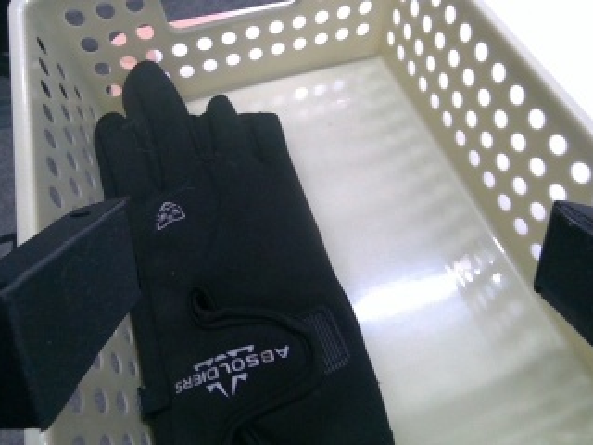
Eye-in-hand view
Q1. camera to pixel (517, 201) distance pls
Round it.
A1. Roughly 0.19 m from the viewpoint.

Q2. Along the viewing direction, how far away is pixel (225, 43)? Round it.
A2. Approximately 0.25 m.

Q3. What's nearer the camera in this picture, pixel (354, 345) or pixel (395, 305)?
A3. That would be pixel (354, 345).

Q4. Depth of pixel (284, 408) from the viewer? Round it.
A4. Roughly 0.15 m from the viewpoint.

